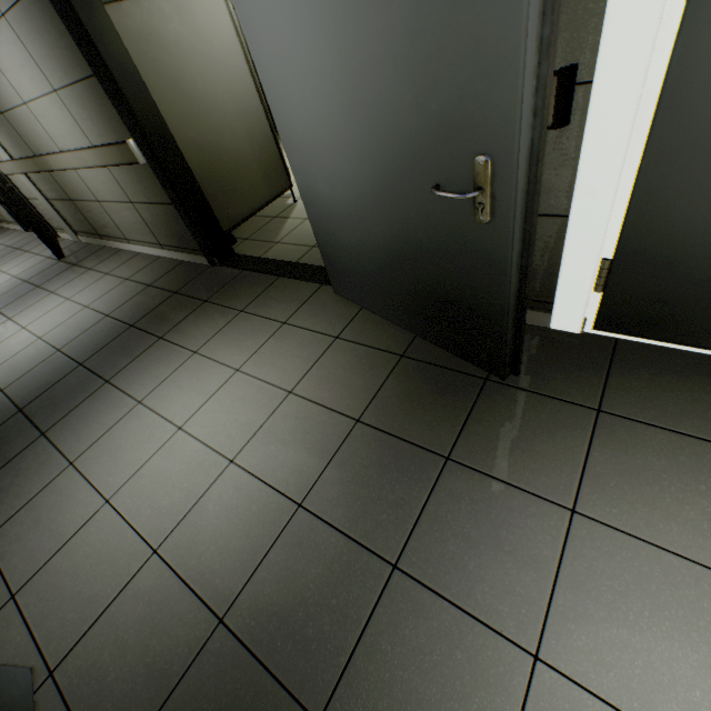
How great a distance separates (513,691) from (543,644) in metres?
0.16

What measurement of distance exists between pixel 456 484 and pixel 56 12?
389 centimetres

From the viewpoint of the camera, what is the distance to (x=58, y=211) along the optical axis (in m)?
5.17

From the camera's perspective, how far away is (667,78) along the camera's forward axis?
1.13 metres

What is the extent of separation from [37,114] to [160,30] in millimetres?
1780

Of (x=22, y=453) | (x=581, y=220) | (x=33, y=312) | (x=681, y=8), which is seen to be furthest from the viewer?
(x=33, y=312)

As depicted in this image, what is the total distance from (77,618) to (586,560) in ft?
6.73

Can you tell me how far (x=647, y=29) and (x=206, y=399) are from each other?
254 cm

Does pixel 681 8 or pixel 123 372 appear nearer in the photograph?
pixel 681 8

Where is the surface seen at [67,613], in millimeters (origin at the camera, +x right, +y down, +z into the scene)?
(-1251, 1121, 1543)

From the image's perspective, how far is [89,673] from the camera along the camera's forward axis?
1.36m

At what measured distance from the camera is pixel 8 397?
2881mm

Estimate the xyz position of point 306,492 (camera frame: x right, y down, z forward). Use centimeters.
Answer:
(-23, 64, 166)

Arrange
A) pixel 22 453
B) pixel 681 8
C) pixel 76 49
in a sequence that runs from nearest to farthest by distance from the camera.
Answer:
1. pixel 681 8
2. pixel 22 453
3. pixel 76 49

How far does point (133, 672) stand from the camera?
1329 mm

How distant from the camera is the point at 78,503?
1.95 metres

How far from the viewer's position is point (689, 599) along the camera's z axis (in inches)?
43.4

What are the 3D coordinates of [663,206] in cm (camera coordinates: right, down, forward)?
(118, -57, 136)

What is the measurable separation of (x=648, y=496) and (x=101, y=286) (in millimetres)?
4984

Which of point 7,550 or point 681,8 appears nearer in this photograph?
point 681,8

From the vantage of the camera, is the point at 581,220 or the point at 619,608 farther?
the point at 581,220

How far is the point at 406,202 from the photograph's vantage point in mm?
1548

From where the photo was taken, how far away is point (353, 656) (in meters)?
1.21
